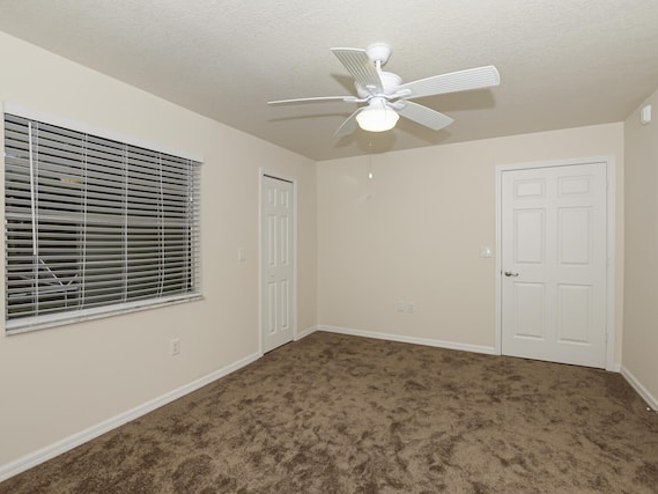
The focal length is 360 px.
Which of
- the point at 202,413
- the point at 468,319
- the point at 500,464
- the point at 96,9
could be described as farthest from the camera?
the point at 468,319

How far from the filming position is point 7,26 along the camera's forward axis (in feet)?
6.16

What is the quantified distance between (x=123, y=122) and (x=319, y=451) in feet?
8.56

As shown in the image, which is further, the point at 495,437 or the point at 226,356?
the point at 226,356

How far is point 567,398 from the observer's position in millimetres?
2889

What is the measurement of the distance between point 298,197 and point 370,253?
1.19 meters

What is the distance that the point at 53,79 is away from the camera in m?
2.17

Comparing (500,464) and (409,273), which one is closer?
(500,464)

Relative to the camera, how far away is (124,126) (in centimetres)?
257

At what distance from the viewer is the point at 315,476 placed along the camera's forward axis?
1.98 metres

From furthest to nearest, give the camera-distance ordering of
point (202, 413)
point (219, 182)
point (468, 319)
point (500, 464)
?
point (468, 319) > point (219, 182) > point (202, 413) > point (500, 464)

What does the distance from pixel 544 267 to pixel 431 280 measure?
3.84 ft

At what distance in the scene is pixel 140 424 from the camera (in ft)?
8.27

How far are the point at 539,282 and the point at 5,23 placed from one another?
182 inches

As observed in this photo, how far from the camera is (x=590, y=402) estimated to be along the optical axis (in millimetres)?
2824

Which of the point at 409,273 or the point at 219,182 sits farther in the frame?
the point at 409,273

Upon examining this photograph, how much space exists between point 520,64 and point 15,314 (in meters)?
3.37

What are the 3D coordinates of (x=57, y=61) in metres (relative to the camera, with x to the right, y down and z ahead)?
(-1.66, -1.13, 2.18)

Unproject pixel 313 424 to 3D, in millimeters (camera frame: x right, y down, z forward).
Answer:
(-106, 1249, 2518)

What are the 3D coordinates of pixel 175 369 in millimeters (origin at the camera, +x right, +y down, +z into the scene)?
(-1272, 1014, 2952)

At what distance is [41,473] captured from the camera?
200 centimetres

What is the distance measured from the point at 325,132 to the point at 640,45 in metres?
2.41

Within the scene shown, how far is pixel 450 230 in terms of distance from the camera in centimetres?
416
